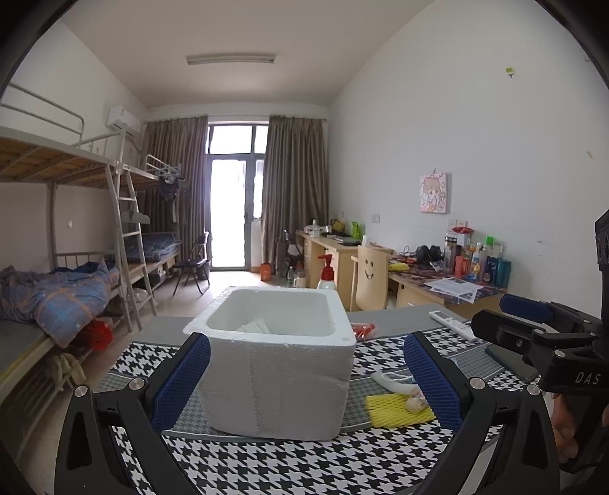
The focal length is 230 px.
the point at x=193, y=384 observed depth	0.08 m
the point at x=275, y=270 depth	3.84 m
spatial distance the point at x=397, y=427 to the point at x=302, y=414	0.15 m
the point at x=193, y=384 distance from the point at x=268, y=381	0.15 m
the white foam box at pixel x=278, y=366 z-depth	0.22 m
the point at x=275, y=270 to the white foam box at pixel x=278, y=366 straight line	3.65 m
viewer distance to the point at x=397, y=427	0.26 m
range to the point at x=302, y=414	0.23 m
